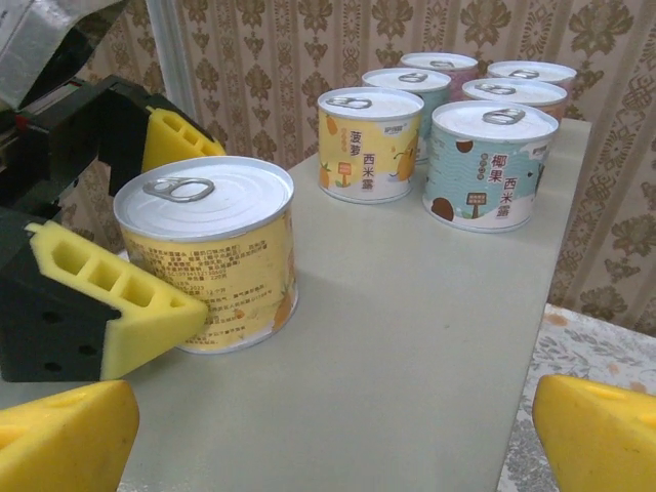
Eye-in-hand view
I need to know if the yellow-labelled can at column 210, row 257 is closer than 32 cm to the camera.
Yes.
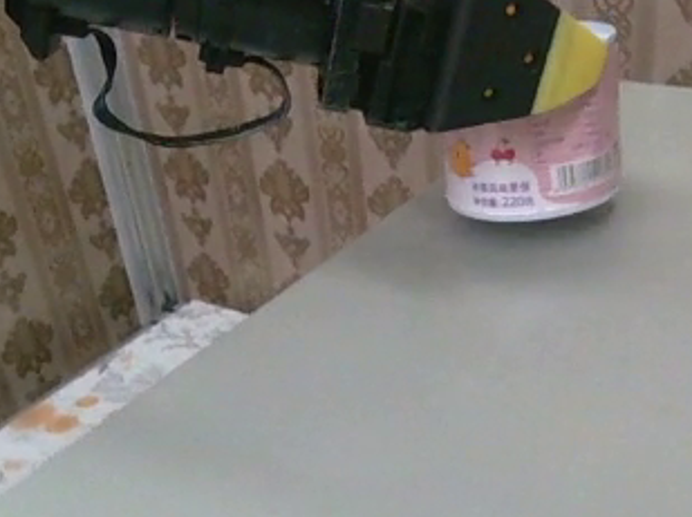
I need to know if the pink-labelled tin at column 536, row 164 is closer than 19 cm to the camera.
No.
